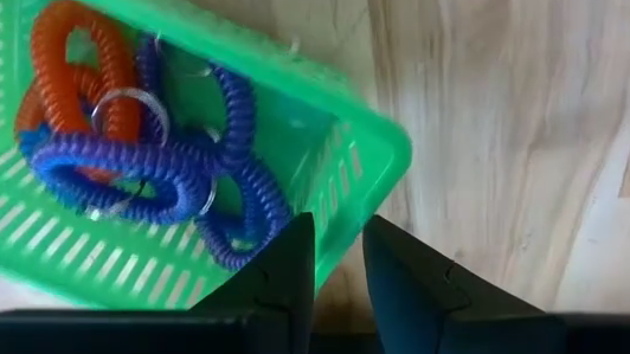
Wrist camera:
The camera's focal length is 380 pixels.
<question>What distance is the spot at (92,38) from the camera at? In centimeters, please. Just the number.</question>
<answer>12.3</answer>
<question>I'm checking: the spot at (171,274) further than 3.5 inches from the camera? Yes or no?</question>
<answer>Yes</answer>
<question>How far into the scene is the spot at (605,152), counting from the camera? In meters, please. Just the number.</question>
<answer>0.141</answer>
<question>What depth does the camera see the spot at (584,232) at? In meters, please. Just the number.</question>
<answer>0.162</answer>
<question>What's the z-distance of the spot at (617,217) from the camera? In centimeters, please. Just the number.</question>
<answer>15.5</answer>
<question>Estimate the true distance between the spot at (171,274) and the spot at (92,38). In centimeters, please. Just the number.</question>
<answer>9.5</answer>
